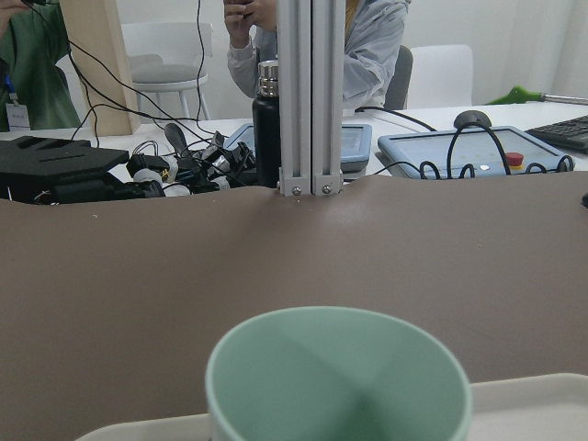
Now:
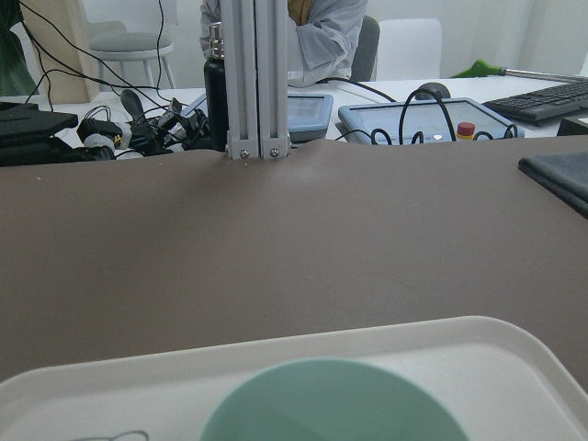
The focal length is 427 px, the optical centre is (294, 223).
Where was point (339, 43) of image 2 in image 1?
[375, 73]
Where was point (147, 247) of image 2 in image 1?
[209, 290]
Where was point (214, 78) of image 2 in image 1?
[263, 115]
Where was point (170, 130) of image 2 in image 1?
[214, 163]
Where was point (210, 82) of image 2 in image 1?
[259, 118]
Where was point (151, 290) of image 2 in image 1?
[217, 337]
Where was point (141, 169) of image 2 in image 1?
[195, 206]
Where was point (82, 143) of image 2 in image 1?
[131, 178]
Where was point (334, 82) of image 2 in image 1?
[370, 111]
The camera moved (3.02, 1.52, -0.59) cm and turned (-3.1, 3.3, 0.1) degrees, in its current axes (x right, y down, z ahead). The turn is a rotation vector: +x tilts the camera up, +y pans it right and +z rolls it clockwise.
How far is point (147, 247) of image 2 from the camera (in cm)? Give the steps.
Match in image 1: (209, 290)
Lens distortion: small
Without the rotation = (209, 290) rotated by (3.1, -3.3, -0.1) degrees = (184, 267)
Disparity in x = 184 - 147 = 37 px
Pixels from centre = 184 - 294 = -110 px
Depth = (focal length * move right - pixels from centre * move ahead) / disparity = (427 * 3.02 - (-110) * (-0.59)) / 37 = (1289.54 - 64.9) / 37 = 1224.64 / 37 = 33.1 cm
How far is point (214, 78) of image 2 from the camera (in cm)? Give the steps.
Match in image 1: (263, 115)
Lens distortion: small
Without the rotation = (263, 115) rotated by (3.1, -3.3, -0.1) degrees = (237, 89)
Disparity in x = 237 - 214 = 23 px
Pixels from centre = 237 - 294 = -57 px
Depth = (focal length * move right - pixels from centre * move ahead) / disparity = (427 * 3.02 - (-57) * (-0.59)) / 23 = (1289.54 - 33.63) / 23 = 1255.91 / 23 = 54.6 cm
